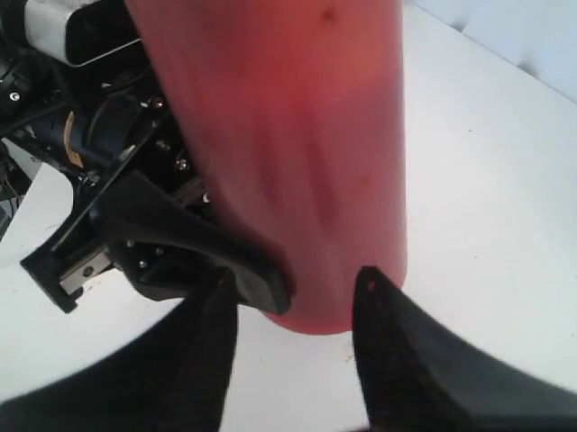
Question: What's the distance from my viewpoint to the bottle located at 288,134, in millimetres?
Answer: The depth is 116 mm.

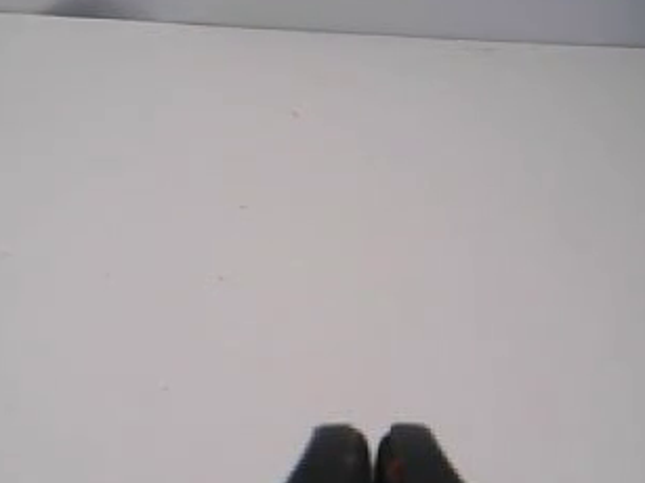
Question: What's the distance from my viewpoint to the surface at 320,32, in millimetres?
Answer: The depth is 680 mm.

